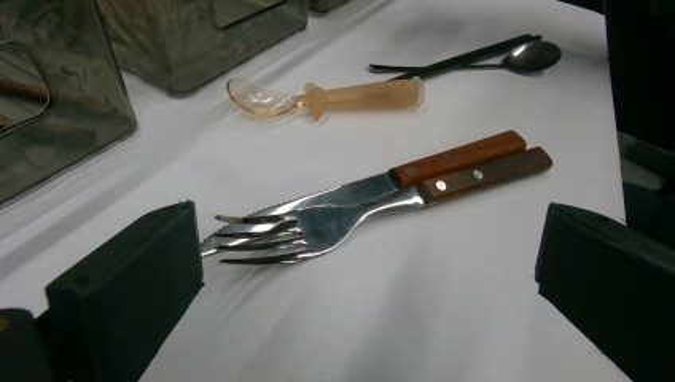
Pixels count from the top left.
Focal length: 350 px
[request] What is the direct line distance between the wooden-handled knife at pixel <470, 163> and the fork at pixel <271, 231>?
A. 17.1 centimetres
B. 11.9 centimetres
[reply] B.
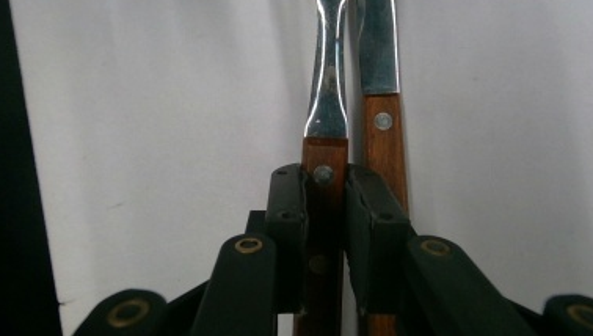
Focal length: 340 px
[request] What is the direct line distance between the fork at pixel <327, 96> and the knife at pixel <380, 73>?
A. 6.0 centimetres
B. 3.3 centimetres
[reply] B.
